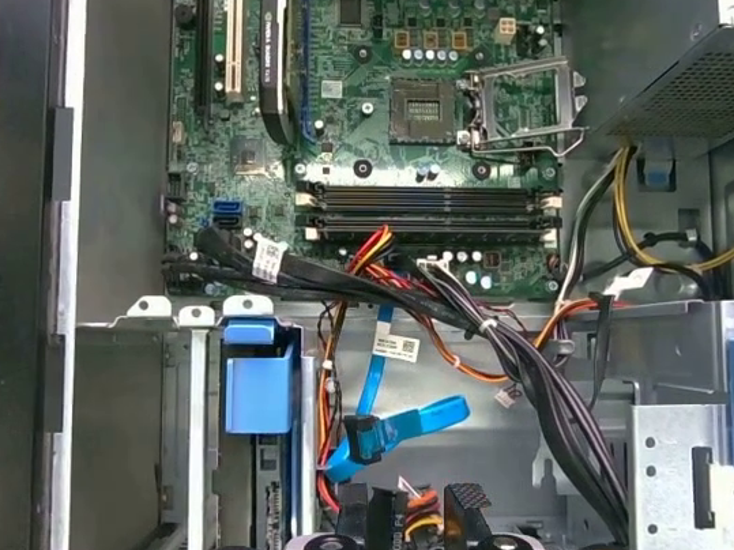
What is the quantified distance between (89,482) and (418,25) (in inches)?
12.51

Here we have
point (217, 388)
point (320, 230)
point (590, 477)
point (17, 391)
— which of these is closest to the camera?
point (17, 391)

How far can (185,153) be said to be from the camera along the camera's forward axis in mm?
337

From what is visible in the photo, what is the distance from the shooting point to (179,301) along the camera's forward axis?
33.5 centimetres

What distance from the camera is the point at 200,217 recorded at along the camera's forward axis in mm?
333

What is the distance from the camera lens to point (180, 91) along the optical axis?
34.2 cm

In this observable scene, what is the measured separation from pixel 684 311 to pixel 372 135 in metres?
0.209

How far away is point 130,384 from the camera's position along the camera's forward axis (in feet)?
0.927

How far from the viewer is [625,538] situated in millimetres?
201

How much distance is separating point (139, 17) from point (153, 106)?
4.6 cm

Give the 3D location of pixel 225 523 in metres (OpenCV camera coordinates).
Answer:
(-0.050, 0.087, 0.186)

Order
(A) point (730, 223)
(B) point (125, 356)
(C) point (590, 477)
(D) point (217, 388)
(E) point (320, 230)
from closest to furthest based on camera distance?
(D) point (217, 388) → (C) point (590, 477) → (B) point (125, 356) → (E) point (320, 230) → (A) point (730, 223)

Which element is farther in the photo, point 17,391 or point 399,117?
point 399,117

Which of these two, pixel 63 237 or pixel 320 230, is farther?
pixel 320 230

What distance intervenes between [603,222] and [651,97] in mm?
99

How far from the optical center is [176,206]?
32.6 centimetres

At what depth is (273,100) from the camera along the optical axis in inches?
10.77

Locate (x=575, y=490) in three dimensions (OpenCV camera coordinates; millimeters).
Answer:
(113, 117, 284)

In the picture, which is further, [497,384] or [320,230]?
[497,384]

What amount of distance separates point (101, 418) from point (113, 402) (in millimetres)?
15

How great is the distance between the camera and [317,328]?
1.031 feet

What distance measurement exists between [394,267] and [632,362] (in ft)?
0.418

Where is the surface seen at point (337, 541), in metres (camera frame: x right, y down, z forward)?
(-0.006, 0.057, 0.114)
